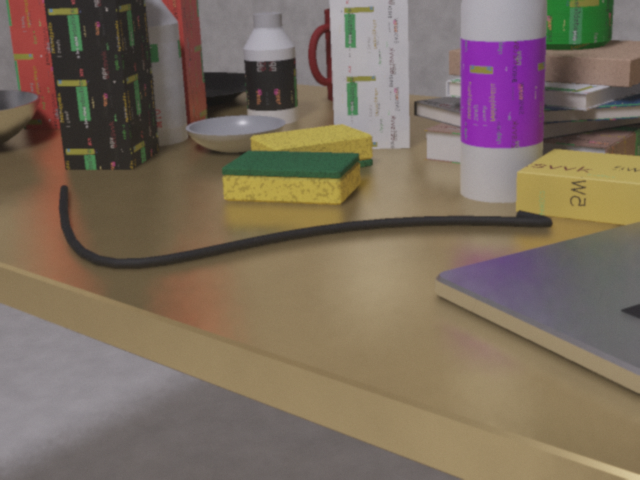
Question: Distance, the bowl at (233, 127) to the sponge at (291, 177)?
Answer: 9.8 in

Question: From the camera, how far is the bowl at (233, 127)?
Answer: 37.0 in

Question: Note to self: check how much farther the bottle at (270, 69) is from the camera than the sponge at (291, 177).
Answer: 11.0 in

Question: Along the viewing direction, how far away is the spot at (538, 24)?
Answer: 26.0 in

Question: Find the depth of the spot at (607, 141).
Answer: 29.5 in

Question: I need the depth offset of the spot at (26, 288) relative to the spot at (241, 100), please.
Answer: -22.4 in

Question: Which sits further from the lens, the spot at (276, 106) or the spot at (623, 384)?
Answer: the spot at (276, 106)

